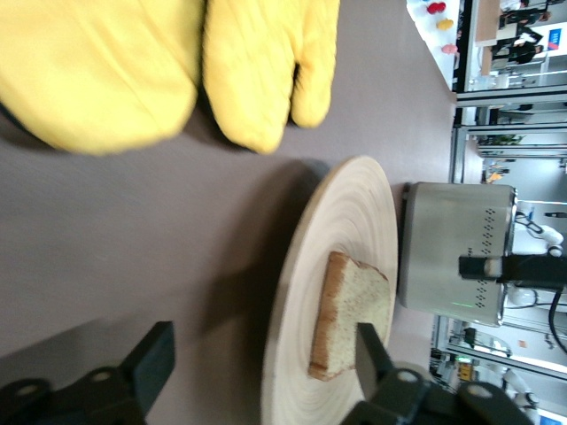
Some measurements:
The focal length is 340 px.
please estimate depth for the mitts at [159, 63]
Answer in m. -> Approximately 0.143 metres.
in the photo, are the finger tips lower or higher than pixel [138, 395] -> Higher.
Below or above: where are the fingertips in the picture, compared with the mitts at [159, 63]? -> Below.
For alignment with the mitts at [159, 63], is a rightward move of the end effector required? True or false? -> False.
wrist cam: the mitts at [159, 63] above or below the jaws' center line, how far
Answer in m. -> 0.128 metres up.
